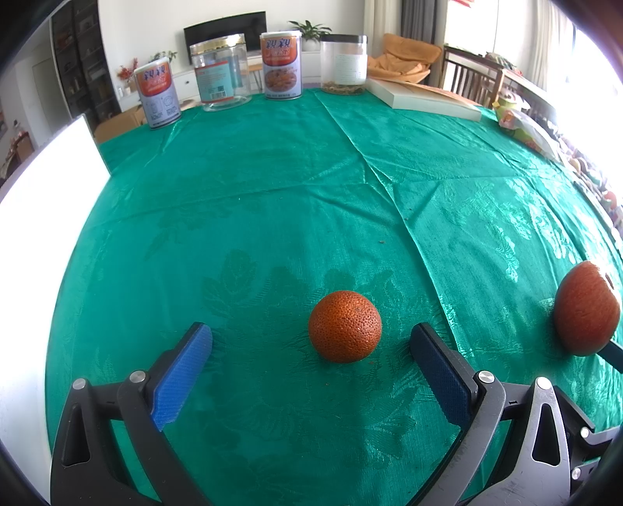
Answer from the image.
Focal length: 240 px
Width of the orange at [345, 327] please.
I'd put it at 3.0 centimeters.
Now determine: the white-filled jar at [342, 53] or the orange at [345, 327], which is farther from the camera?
The white-filled jar is further away.
